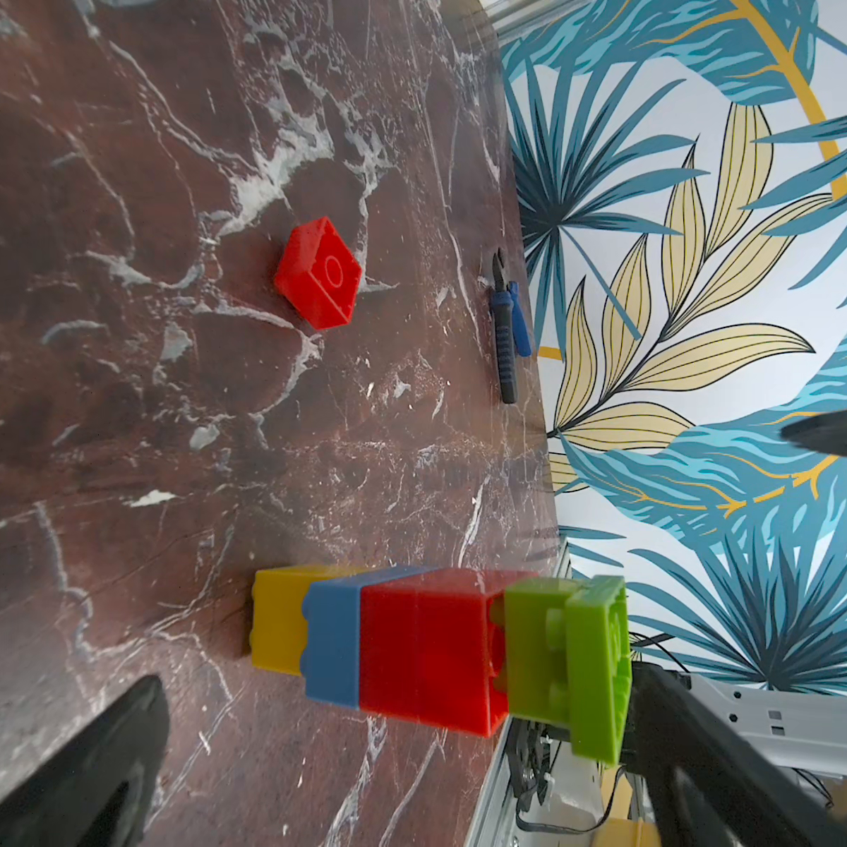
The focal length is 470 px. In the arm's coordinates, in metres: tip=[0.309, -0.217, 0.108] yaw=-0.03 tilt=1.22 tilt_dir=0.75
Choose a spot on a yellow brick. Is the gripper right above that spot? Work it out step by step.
Yellow brick: pixel (278, 637)
Where the gripper would land: (115, 649)
Offset right in the image ~ 0.049 m
Offset up in the image ~ -0.003 m
Image right, in the arm's axes = (cos(yaw), sin(yaw)) = (cos(-0.03), sin(-0.03)) = (1.000, -0.030)
Image up, in the arm's axes = (-sin(yaw), cos(yaw)) = (0.030, 1.000)
Move = offset right * image right + offset up * image up = 0.049 * (1.000, -0.030) + (-0.003) * (0.030, 1.000) = (0.049, -0.004) m
Goal = tip + move = (0.309, -0.217) + (0.049, -0.004) = (0.358, -0.221) m
Distance to move = sqrt(0.049**2 + (-0.004)**2) = 0.049 m
Lined up (within 0.02 m)? 0.049 >= 0.02, so no
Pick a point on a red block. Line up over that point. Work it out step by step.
Red block: pixel (320, 269)
Where the gripper would land: (115, 649)
Offset right in the image ~ 0.055 m
Offset up in the image ~ 0.138 m
Image right, in the arm's axes = (cos(yaw), sin(yaw)) = (cos(-0.03), sin(-0.03)) = (1.000, -0.030)
Image up, in the arm's axes = (-sin(yaw), cos(yaw)) = (0.030, 1.000)
Move = offset right * image right + offset up * image up = 0.055 * (1.000, -0.030) + 0.138 * (0.030, 1.000) = (0.059, 0.136) m
Goal = tip + move = (0.309, -0.217) + (0.059, 0.136) = (0.368, -0.081) m
Distance to move = sqrt(0.059**2 + 0.136**2) = 0.148 m
Lined up already (within 0.02 m)? 0.148 >= 0.02, so no
